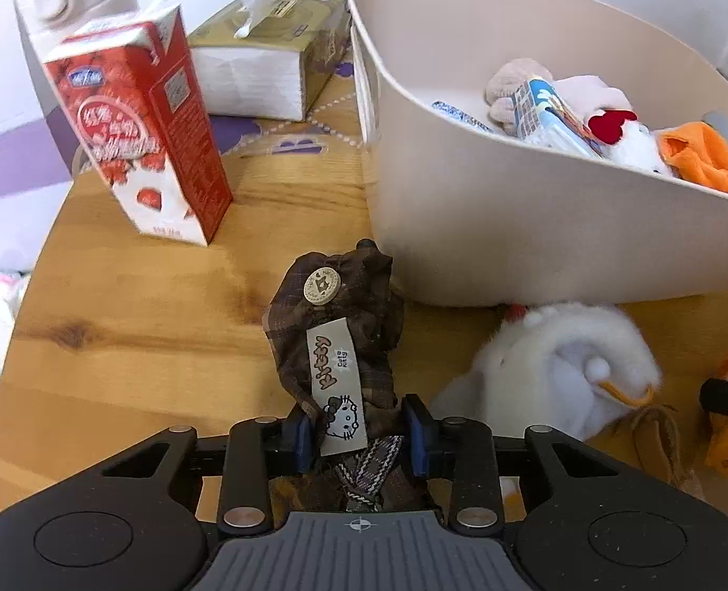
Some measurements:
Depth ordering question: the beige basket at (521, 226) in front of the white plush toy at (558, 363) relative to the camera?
yes
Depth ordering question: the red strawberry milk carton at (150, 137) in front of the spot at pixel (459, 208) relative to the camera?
no
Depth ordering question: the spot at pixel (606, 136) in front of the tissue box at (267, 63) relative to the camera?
yes
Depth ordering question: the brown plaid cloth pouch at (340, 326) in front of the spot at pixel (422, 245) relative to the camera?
yes
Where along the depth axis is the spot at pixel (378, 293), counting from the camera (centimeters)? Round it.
14 centimeters
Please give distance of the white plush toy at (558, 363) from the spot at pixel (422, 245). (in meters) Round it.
0.08 meters
